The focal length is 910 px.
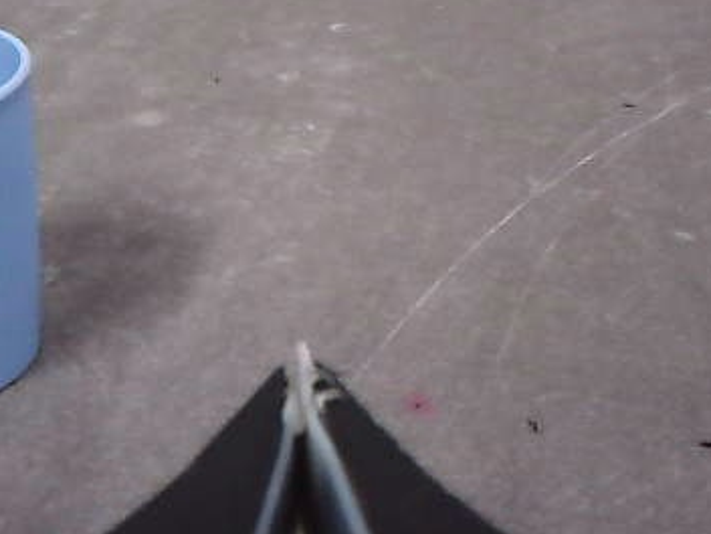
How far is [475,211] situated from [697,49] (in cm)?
23.1

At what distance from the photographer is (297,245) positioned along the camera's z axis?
1.233 feet

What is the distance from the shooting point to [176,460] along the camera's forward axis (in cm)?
28.1

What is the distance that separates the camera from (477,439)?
29.1 centimetres

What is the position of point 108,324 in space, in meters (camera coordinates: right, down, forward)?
(-0.091, 0.021, 0.330)

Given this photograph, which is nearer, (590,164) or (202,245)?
(202,245)

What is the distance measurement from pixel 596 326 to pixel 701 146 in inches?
6.16

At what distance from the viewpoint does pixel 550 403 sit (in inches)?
12.03

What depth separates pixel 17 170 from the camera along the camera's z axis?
0.860ft

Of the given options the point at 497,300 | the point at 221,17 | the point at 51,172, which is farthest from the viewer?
the point at 221,17

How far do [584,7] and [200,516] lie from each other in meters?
0.572

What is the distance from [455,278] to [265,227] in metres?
0.084

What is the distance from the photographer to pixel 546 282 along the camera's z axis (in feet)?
1.175

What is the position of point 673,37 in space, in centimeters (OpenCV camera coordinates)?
(19.2, -13.9, 55.7)

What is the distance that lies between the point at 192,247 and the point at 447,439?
14.0cm

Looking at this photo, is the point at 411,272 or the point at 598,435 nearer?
the point at 598,435

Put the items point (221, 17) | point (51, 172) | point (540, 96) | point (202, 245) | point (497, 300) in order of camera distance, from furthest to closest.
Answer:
point (221, 17) > point (540, 96) > point (51, 172) > point (202, 245) > point (497, 300)

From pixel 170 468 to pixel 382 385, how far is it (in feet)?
0.249

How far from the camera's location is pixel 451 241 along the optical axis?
0.379 meters

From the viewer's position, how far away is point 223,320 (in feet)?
1.100

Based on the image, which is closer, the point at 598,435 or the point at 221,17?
the point at 598,435

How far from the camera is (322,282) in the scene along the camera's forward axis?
35.6 centimetres

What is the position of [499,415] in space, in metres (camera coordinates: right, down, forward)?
(0.046, 0.048, 0.301)
